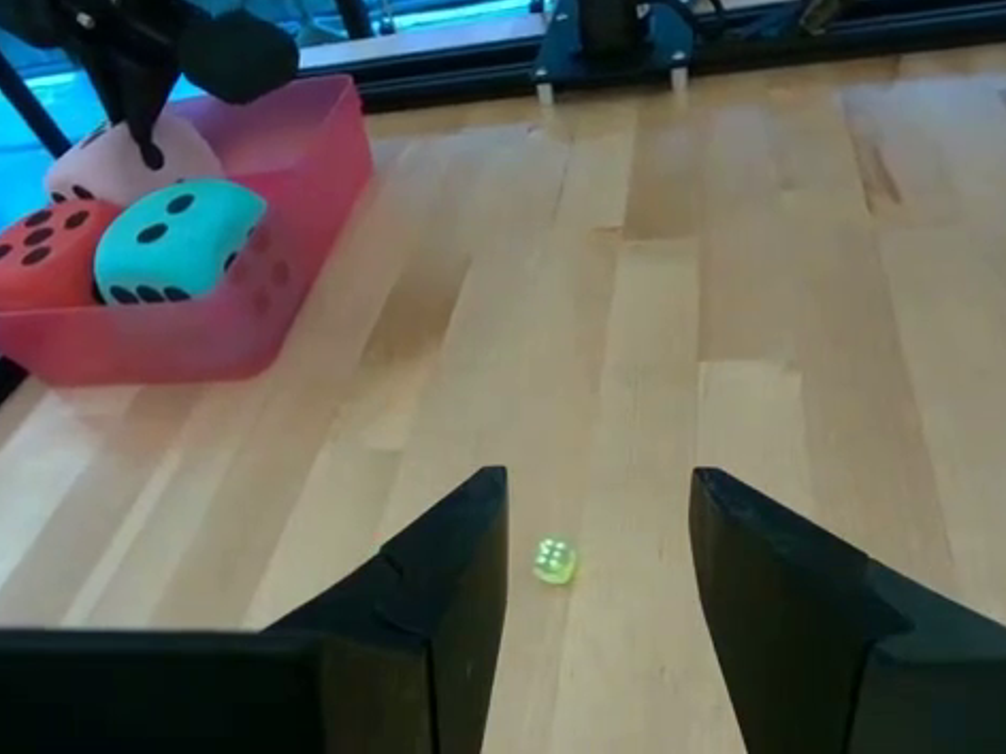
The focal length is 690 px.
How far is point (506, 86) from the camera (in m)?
0.544
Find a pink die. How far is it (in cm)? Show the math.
Location: (103, 171)
Edges: (48, 187), (202, 138)
Size in pixels = sqrt((202 - 48)^2 + (187 - 138)^2) = 162 px
Physical size ≈ 9.5 cm
Distance = focal length * physical size / size in pixels = 690 * 9.5 / 162 = 40.5 cm
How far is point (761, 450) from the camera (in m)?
0.299
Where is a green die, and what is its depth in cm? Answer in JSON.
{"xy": [557, 559], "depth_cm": 27.8}
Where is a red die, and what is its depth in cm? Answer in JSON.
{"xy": [33, 273], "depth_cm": 37.4}
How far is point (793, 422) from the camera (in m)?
0.306
